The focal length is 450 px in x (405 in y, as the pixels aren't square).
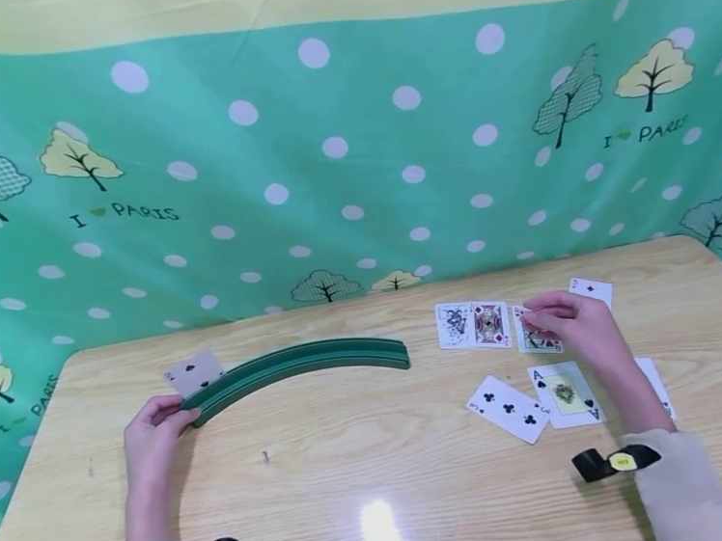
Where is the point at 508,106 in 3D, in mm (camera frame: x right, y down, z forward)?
(148, -182, 442)

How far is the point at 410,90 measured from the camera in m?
0.423

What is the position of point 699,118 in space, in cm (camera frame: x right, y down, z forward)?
(43.4, -21.6, 56.0)

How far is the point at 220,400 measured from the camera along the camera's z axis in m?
0.574

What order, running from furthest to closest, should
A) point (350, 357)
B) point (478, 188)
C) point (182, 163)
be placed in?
point (350, 357), point (478, 188), point (182, 163)

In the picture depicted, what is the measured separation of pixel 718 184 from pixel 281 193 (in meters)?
0.612

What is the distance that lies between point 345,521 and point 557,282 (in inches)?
17.93

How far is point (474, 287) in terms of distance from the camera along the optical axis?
692mm

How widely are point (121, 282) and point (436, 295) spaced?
0.441m

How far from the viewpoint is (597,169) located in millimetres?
556

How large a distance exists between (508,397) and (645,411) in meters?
0.164

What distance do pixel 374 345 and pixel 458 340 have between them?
0.403 feet

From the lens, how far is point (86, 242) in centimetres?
51.7

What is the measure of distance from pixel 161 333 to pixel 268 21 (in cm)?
52.4

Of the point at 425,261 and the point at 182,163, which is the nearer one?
the point at 182,163

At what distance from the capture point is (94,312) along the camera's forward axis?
64.1 centimetres

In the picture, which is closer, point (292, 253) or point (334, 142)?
point (334, 142)

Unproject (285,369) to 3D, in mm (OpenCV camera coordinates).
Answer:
(-96, 141, 581)

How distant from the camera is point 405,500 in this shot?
47.9 cm

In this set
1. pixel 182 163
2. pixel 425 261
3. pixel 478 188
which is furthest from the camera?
pixel 425 261

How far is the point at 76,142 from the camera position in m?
0.427

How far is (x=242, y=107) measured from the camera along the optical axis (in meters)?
0.421

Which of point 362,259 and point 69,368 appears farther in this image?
point 69,368
